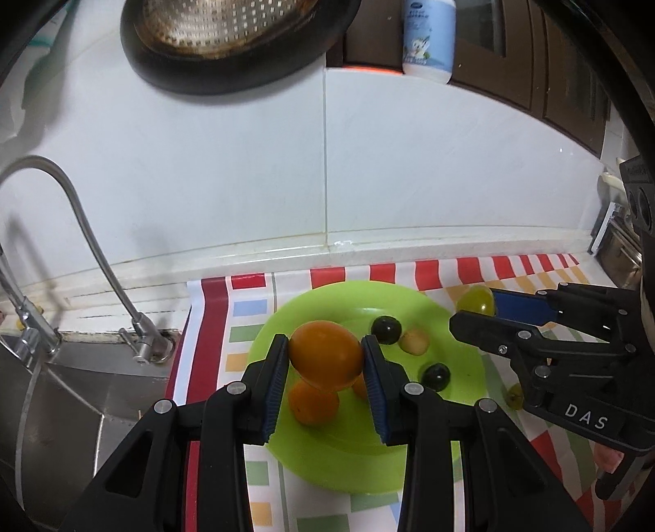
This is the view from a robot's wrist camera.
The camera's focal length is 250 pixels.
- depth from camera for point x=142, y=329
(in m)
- 0.216 m
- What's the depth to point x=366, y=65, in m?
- 0.218 m
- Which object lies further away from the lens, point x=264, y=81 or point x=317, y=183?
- point x=317, y=183
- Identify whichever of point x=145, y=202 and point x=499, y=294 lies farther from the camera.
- point x=145, y=202
